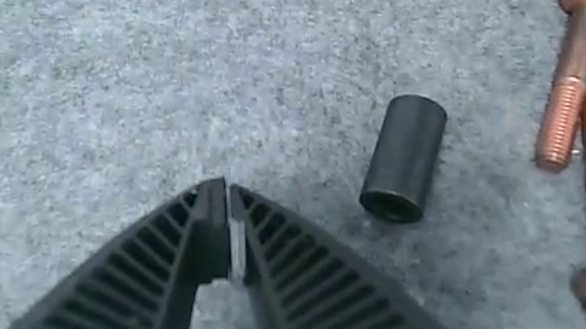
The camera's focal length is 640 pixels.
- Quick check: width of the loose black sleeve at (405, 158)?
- 1.8 centimetres
